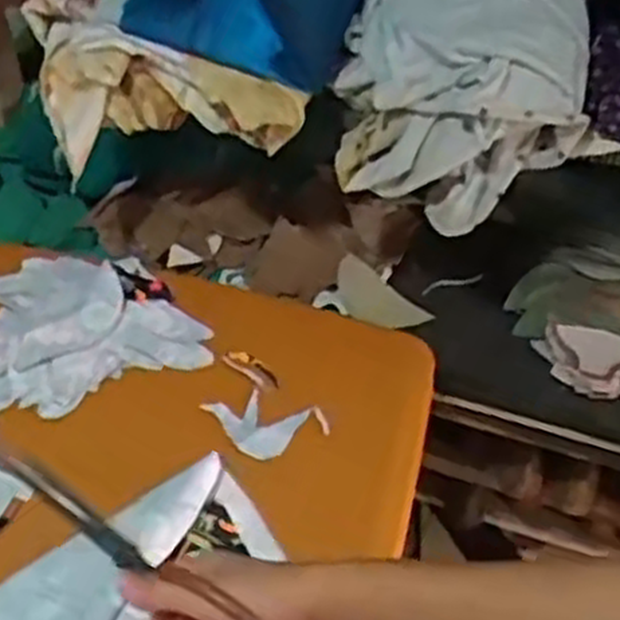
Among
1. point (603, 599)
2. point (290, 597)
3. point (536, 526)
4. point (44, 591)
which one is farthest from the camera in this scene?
point (536, 526)

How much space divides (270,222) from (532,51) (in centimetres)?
40.3

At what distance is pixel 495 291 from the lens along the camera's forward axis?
95.8cm

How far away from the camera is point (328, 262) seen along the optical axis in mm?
1012

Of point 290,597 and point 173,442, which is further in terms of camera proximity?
point 173,442

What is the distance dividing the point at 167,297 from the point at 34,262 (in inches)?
5.29

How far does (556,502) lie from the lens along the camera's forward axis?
3.496 feet

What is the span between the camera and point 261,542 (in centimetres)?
68.1

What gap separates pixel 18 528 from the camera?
2.185ft

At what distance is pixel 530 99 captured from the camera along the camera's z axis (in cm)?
69.9

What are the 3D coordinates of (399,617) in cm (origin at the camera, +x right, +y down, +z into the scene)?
(4.5, 15.5, 47.0)

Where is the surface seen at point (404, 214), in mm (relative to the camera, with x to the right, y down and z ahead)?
(96, -97, 960)

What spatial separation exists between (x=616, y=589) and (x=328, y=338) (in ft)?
1.322

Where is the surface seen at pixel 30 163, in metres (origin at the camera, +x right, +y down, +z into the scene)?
(-0.315, -0.165, 1.074)

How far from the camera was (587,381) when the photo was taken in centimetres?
88.0

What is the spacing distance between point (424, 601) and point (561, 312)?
51.5 cm

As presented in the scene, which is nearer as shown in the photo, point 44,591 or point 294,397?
point 44,591

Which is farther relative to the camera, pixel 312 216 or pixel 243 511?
pixel 312 216

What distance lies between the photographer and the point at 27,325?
2.663 feet

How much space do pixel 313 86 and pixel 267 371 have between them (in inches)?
9.28

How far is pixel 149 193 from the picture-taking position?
1.055m

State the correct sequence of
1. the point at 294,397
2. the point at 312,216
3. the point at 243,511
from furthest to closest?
the point at 312,216
the point at 294,397
the point at 243,511

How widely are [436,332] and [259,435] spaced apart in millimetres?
266
